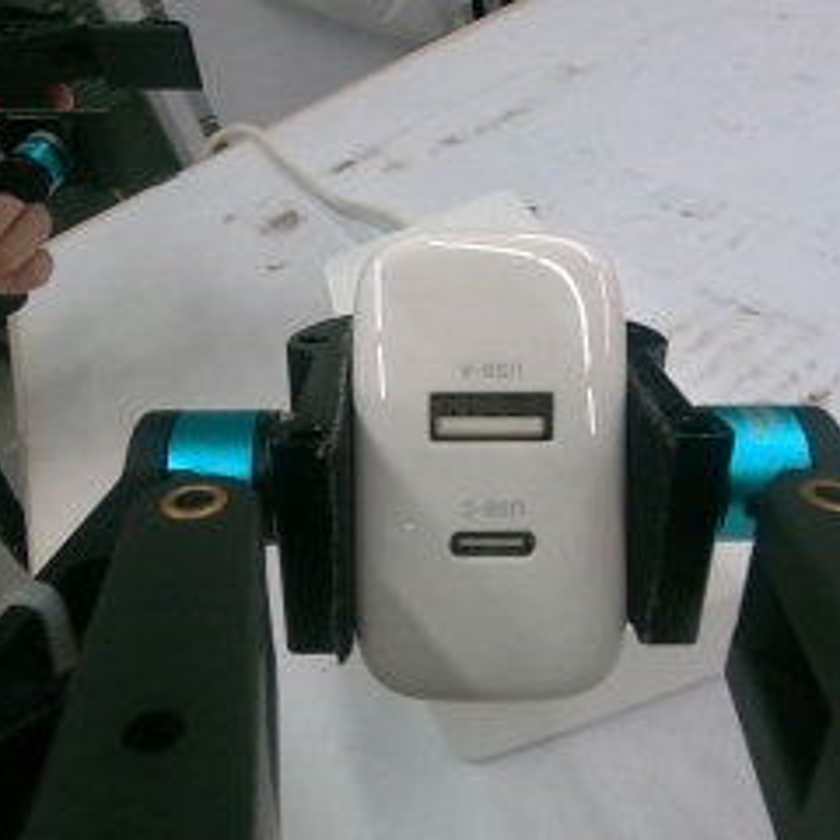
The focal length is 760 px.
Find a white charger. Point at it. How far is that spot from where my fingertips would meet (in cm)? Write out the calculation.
Where the fingertips would meet: at (469, 463), depth ≈ 11.2 cm
White charger: at (488, 320), depth ≈ 9.2 cm
Ahead = object depth - fingertip depth = 9.2 - 11.2 = -2.0 cm
Right of the fingertips ≈ 0.1 cm
Down from the fingertips ≈ -1.8 cm
Distance = √(ahead² + right² + down²) = √((-2.0)² + 0.1² + (-1.8)²) = 2.7 cm
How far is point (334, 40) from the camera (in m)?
1.700
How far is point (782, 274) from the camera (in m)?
0.270
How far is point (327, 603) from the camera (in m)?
0.090
